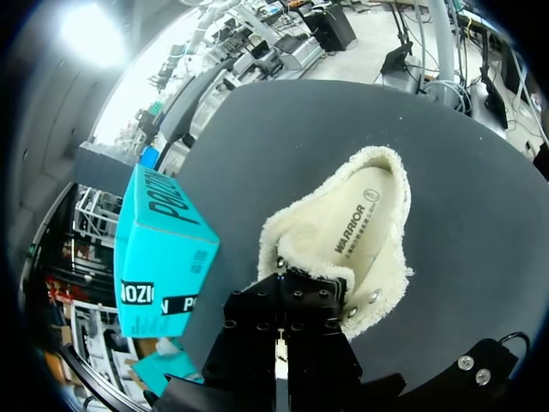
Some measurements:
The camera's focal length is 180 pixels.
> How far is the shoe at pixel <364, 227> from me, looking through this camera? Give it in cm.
15.7cm
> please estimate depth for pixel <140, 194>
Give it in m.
0.254m
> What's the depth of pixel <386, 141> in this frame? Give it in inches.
7.4in
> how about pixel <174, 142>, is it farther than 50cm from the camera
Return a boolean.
true
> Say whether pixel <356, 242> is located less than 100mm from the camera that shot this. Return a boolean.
false
